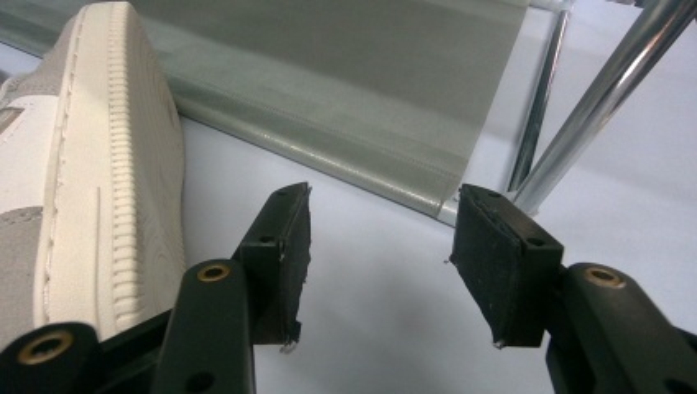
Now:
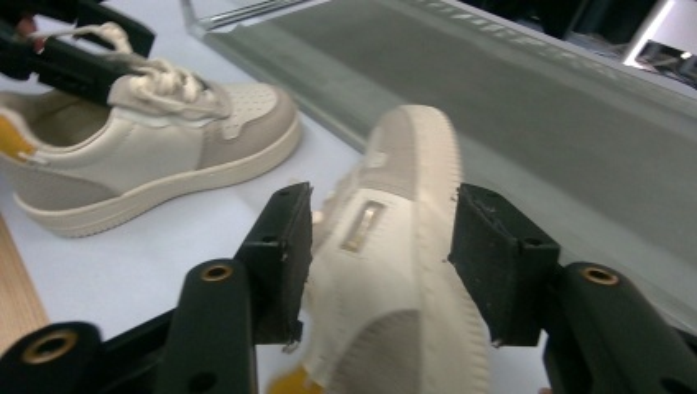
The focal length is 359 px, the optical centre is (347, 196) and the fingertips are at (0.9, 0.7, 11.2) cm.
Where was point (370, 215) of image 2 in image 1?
[3, 122]
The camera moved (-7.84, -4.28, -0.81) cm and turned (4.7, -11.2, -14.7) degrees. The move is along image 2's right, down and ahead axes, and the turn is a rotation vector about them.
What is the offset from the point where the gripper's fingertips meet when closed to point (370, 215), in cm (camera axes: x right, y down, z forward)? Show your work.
Same point in image 1: (3, 122)
Lens distortion: small
Corrected for the turn = (3, 122) rotated by (-4.7, 11.2, 14.7) degrees = (143, 97)
Shift in x = 143 - 370 = -227 px
Pixels from centre = 143 - 347 = -204 px
Depth = (focal length * move right - pixels from centre * move ahead) / shift = (359 * (-7.84) - (-204) * (-0.81)) / (-227) = (-2814.56 - 165.24) / (-227) = -2979.8 / (-227) = 13.1 cm
Right of the camera = (x - centre x) * depth / focal length = (370 - 347) * 13.1 / 359 = 0.8 cm
Down from the camera = (y - centre y) * depth / focal length = (215 - 196) * 13.1 / 359 = 0.7 cm
From the fingertips = (right, down, depth) - fingertips = (0.8, 0.7, 13.1) - (0.9, 0.7, 11.2) = (-0.1, 0.0, 1.9) cm
If I closed now, would that point be between the fingertips? no
